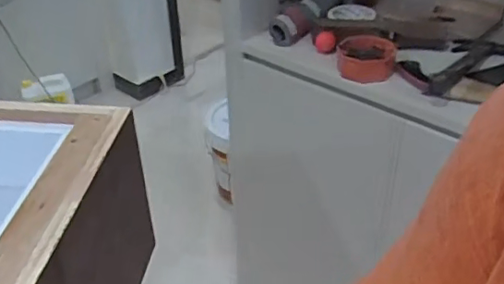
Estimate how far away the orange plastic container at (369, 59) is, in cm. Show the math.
Edge pixels: (336, 59), (396, 59)
Real size ≈ 10.9 cm
Size in the image = 396 - 336 = 60 px
Focal length ≈ 550 px
Depth = focal length * real size / size in the image = 550 * 10.9 / 60 = 99.9 cm
